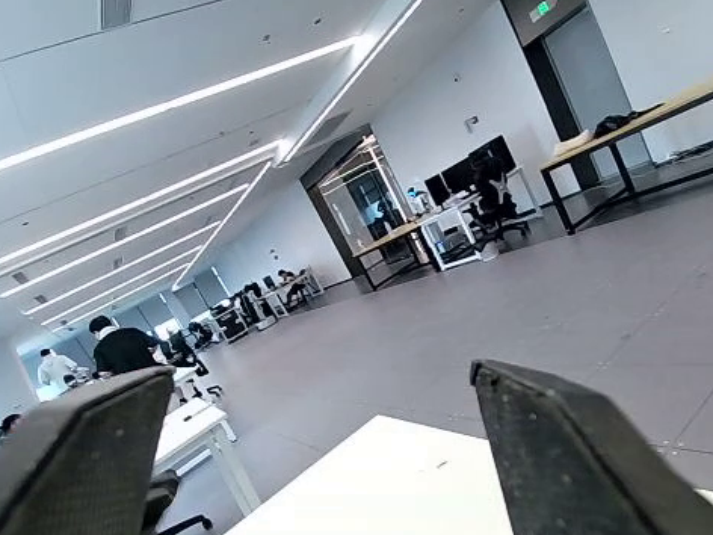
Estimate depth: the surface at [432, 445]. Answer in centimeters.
That's 64.6 centimeters.

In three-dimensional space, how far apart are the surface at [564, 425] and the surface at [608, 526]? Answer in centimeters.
Close to 1.4 centimeters.

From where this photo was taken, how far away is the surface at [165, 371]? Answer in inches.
Approximately 3.7 inches.

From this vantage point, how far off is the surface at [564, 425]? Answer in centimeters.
Roughly 6.6 centimeters.

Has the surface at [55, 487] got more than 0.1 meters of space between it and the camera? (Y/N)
N

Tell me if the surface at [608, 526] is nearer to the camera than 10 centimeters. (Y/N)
Y

